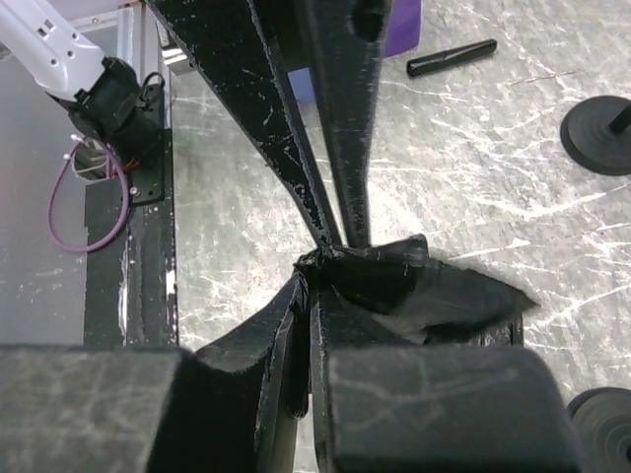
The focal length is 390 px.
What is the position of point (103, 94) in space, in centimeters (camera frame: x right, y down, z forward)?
(-24.9, -15.9, 43.5)

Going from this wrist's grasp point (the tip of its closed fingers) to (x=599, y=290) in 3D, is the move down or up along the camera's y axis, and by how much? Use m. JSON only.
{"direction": "down", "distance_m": 0.043}

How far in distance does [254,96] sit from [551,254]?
1.498ft

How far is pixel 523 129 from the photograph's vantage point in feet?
1.66

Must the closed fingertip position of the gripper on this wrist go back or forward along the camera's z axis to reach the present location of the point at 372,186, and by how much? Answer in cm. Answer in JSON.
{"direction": "forward", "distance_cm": 35.2}

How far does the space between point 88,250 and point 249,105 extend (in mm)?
513

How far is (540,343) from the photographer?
1.360ft

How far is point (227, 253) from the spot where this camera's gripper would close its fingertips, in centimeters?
36.3

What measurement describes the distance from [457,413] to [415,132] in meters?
0.53

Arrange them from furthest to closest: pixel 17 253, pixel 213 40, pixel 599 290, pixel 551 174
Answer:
pixel 17 253
pixel 551 174
pixel 599 290
pixel 213 40

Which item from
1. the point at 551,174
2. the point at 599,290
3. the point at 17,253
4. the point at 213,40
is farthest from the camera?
the point at 17,253

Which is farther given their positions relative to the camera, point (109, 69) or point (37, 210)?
point (37, 210)

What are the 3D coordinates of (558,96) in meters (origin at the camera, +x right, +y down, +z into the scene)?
(0.317, -0.186, 0.515)

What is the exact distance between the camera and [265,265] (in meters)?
0.48

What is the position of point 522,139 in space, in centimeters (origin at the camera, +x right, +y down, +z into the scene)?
(25.9, -12.4, 50.0)

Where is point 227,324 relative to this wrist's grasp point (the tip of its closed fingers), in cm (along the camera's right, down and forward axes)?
(-10.9, 8.9, 31.2)

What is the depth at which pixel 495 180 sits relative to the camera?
0.48 meters

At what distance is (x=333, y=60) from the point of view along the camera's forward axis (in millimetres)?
86

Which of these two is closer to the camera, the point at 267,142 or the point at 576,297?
the point at 267,142

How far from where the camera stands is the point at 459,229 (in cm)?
46.8

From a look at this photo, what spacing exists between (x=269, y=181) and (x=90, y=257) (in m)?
0.26

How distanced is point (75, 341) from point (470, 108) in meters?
0.59

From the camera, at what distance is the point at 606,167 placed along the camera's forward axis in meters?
0.46

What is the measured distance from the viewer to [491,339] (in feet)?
1.37

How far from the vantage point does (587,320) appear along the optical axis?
41.7 centimetres

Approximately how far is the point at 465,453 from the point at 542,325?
462 millimetres

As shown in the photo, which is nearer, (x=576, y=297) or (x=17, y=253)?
(x=576, y=297)
